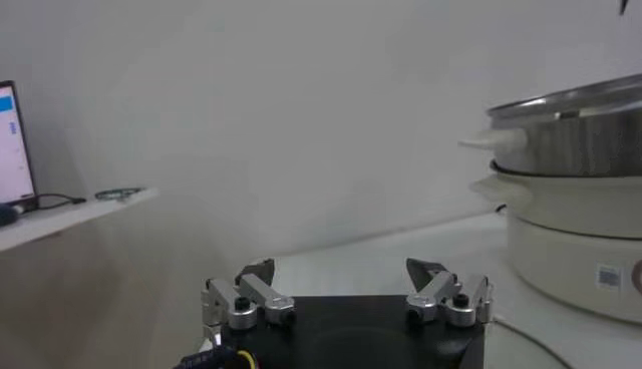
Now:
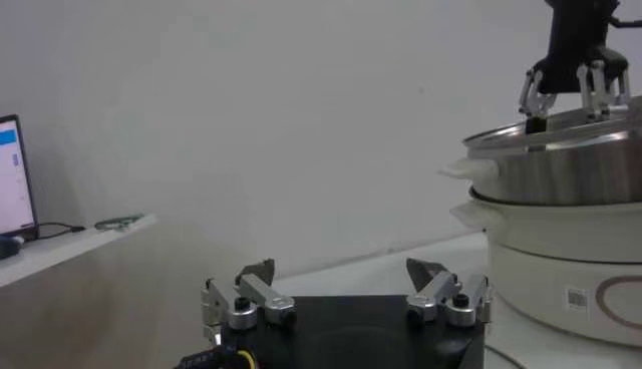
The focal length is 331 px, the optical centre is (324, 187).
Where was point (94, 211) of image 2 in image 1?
[95, 181]
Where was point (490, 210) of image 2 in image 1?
[515, 183]
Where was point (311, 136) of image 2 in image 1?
[320, 110]
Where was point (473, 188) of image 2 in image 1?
[495, 161]
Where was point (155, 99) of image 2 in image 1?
[158, 68]
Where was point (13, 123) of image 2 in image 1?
[9, 89]
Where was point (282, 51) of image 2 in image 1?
[292, 18]
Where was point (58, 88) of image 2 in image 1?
[57, 54]
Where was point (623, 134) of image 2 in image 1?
out of view
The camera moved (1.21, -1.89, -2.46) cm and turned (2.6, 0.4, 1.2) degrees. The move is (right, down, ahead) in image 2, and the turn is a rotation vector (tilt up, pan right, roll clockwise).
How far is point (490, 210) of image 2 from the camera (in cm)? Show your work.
Match in image 1: (515, 183)
Lens distortion: small
Corrected for the turn = (515, 183) rotated by (-2.6, -0.4, -1.2) degrees = (512, 194)
Parallax in x = 512 − 490 = 22 px
Pixels from centre = 512 − 324 = 188 px
Depth = (focal length × move right − pixels from centre × move ahead) ÷ parallax = (331 × 1.21 − 188 × (-2.46)) ÷ 22 = (400.51 − (-462.48)) ÷ 22 = 862.99 ÷ 22 = 39.2 cm
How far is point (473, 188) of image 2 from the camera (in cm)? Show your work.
Match in image 1: (495, 161)
Lens distortion: small
Corrected for the turn = (495, 161) rotated by (-2.6, -0.4, -1.2) degrees = (491, 173)
Parallax in x = 491 − 473 = 18 px
Pixels from centre = 491 − 324 = 167 px
Depth = (focal length × move right − pixels from centre × move ahead) ÷ parallax = (331 × 1.21 − 167 × (-2.46)) ÷ 18 = (400.51 − (-410.82)) ÷ 18 = 811.33 ÷ 18 = 45.1 cm
